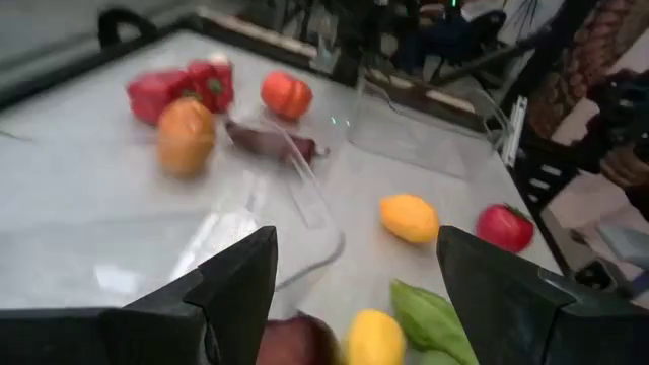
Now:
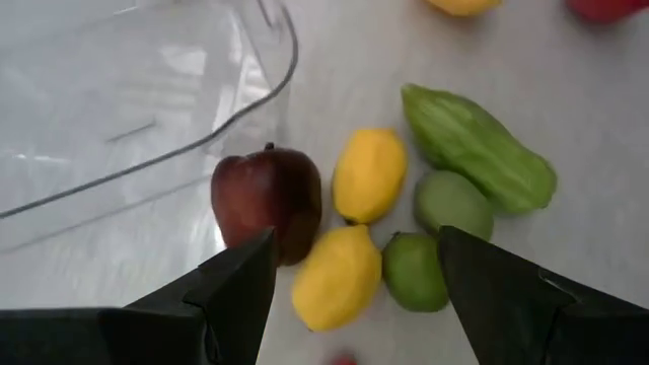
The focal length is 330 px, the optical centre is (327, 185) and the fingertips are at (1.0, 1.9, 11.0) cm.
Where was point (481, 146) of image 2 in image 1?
[457, 328]
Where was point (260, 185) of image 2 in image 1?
[298, 340]
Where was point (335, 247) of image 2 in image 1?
out of view
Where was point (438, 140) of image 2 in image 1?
[424, 322]
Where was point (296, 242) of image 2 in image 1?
out of view
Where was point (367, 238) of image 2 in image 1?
out of view
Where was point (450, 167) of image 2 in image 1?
[435, 346]
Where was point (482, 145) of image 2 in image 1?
[457, 327]
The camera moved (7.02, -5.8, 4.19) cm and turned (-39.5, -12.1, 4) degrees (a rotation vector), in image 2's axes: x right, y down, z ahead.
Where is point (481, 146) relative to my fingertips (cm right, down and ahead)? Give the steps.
In image 1: (457, 328)
Lens distortion: small
Without the rotation = (457, 328) rotated by (39.5, 12.1, -4) degrees = (543, 79)
Disparity in y = 79 - 146 = -67 px
Pixels from centre = 79 - 185 = -106 px
Depth = (focal length * move down - pixels from centre * move ahead) / disparity = (330 * (-5.8) - (-106) * 4.19) / (-67) = (-1914 - (-444.14)) / (-67) = -1469.86 / (-67) = 21.9 cm
Right of the camera = (x - centre x) * depth / focal length = (481 - 327) * 21.9 / 330 = 10.2 cm
Down from the camera = (y - centre y) * depth / focal length = (146 - 185) * 21.9 / 330 = -2.6 cm
Offset = (right, down, depth) - fingertips = (10.2, -2.6, 21.9) - (1.0, 1.9, 11.0) = (9.2, -4.5, 10.9) cm
Would the fingertips close on that exact spot? no
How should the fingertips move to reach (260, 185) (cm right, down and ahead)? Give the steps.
In image 1: (298, 340)
Lens distortion: small
Without the rotation = (298, 340) rotated by (39.5, 12.1, -4) degrees = (373, 99)
Disparity in x = 373 - 260 = 113 px
Pixels from centre = 373 - 327 = 46 px
Depth = (focal length * move right - pixels from centre * move ahead) / disparity = (330 * 7.02 - 46 * 4.19) / 113 = (2316.6 - 192.74) / 113 = 2123.86 / 113 = 18.8 cm
Right of the camera = (x - centre x) * depth / focal length = (260 - 327) * 18.8 / 330 = -3.8 cm
Down from the camera = (y - centre y) * depth / focal length = (185 - 185) * 18.8 / 330 = 0.0 cm
Offset = (right, down, depth) - fingertips = (-3.8, 0.0, 18.8) - (1.0, 1.9, 11.0) = (-4.8, -1.9, 7.8) cm
Would the fingertips close on that exact spot? no
